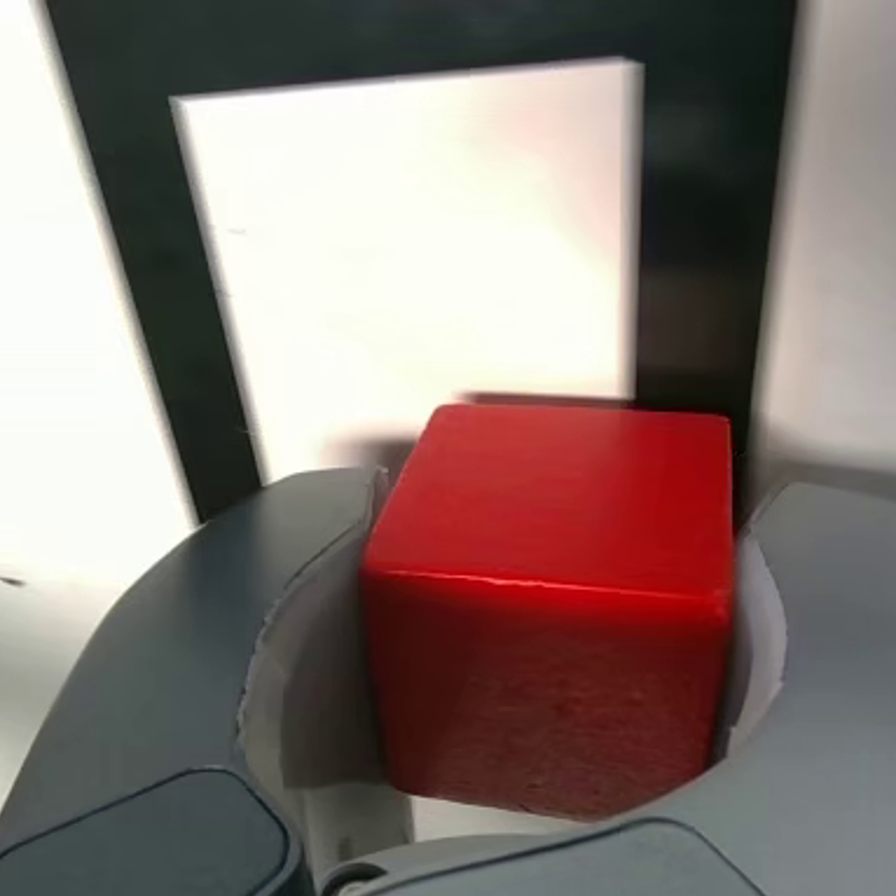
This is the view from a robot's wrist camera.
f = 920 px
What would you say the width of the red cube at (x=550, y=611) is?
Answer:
about 3.9 centimetres
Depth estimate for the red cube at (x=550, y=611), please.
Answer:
about 9.8 centimetres
